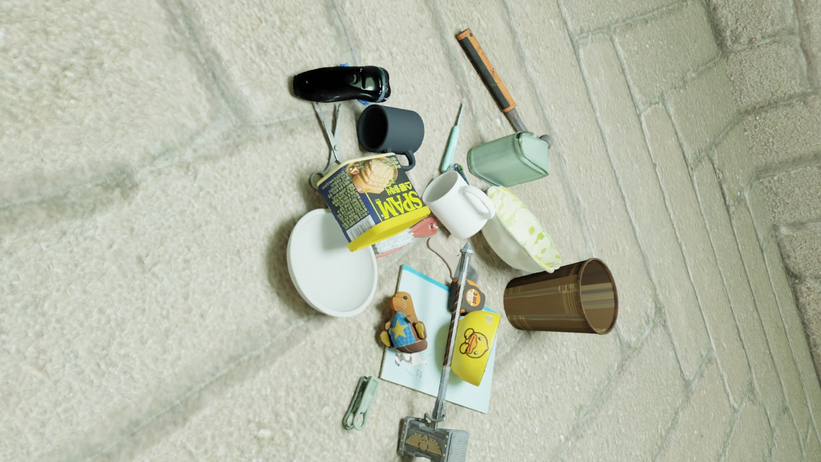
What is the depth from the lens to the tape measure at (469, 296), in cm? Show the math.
Opposite edges: (447, 296), (485, 296)
Real size across the line of sight ~ 6.2 cm
Size in pixels = 485 - 447 = 38 px
Focal length ~ 590 px
Distance = focal length * real size / size in pixels = 590 * 6.2 / 38 = 96.3 cm
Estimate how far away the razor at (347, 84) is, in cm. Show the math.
Opposite edges: (292, 84), (389, 84)
Real size across the line of sight ~ 14.1 cm
Size in pixels = 389 - 292 = 97 px
Distance = focal length * real size / size in pixels = 590 * 14.1 / 97 = 85.8 cm
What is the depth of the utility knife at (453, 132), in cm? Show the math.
Opposite edges: (464, 100), (441, 172)
Real size across the line of sight ~ 13.7 cm
Size in pixels = sqrt((464 - 441)**2 + (172 - 100)**2) = 76 px
Distance = focal length * real size / size in pixels = 590 * 13.7 / 76 = 106.4 cm
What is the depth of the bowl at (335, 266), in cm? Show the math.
Opposite edges: (327, 209), (328, 315)
Real size across the line of sight ~ 14.2 cm
Size in pixels = sqrt((328 - 327)**2 + (315 - 209)**2) = 106 px
Distance = focal length * real size / size in pixels = 590 * 14.2 / 106 = 79.0 cm
